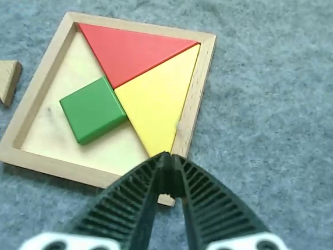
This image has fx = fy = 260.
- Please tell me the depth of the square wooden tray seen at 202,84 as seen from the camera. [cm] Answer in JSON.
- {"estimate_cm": 17.4}
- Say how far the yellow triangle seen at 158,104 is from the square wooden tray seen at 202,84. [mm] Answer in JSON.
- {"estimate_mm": 32}
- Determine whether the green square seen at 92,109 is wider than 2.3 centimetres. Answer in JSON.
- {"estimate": true}
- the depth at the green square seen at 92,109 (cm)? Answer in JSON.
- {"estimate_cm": 17.1}
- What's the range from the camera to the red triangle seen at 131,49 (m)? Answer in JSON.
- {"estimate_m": 0.188}
